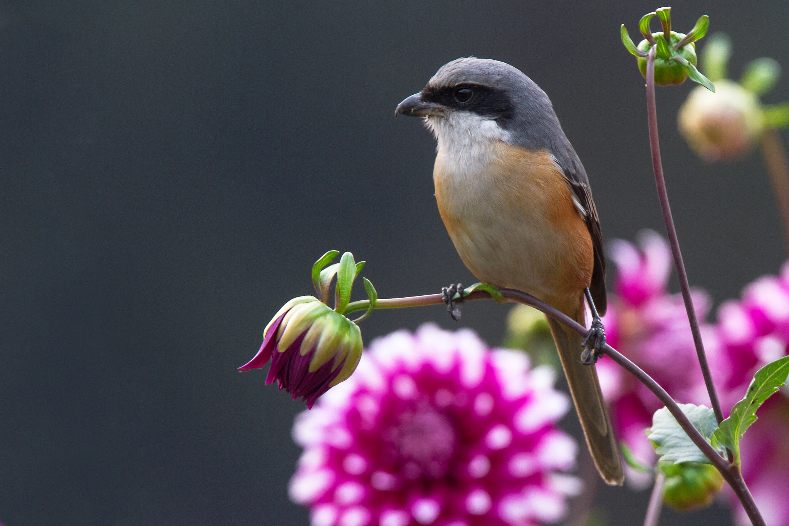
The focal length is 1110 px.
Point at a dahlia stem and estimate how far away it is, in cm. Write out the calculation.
Location: (671, 228)
Edge pixels: (652, 46), (719, 421)
Size in the image = sqrt((719 - 652)^2 + (421 - 46)^2) = 381 px
True size ≈ 14.9 cm
Distance = focal length * true size / size in the image = 1110 * 14.9 / 381 = 43.4 cm
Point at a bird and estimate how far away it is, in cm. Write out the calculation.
Location: (521, 215)
Edge pixels: (457, 60), (621, 479)
Size in the image = sqrt((621 - 457)^2 + (479 - 60)^2) = 450 px
True size ≈ 23.4 cm
Distance = focal length * true size / size in the image = 1110 * 23.4 / 450 = 57.7 cm
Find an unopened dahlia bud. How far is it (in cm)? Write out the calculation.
Location: (314, 336)
Edge pixels: (287, 391), (352, 255)
Size in the image = sqrt((352 - 287)^2 + (391 - 255)^2) = 151 px
True size ≈ 6.1 cm
Distance = focal length * true size / size in the image = 1110 * 6.1 / 151 = 44.8 cm
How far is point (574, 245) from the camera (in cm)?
56.8
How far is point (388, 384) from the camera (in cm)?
56.4
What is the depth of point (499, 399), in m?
0.559
